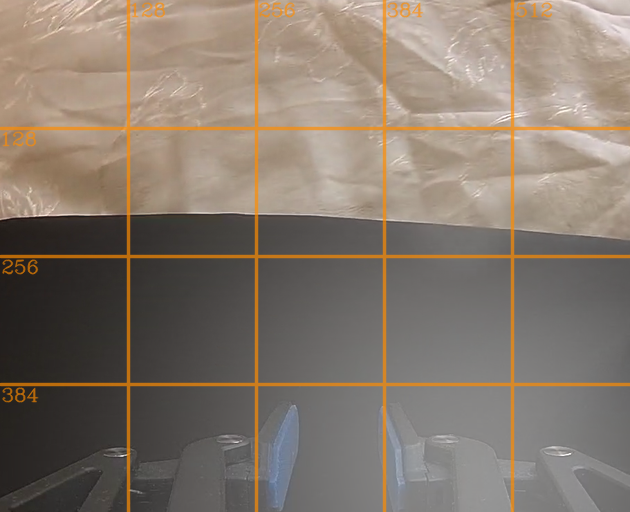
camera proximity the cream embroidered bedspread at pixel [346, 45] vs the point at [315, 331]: point at [315, 331]
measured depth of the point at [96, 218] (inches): 8.5
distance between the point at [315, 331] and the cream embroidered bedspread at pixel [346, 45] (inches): 6.1
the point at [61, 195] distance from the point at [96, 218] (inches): 1.5
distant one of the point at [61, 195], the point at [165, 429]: point at [61, 195]
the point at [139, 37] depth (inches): 10.7
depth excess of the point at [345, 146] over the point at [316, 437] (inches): 2.1
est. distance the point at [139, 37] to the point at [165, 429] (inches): 8.6
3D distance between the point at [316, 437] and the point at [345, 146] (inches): 5.1
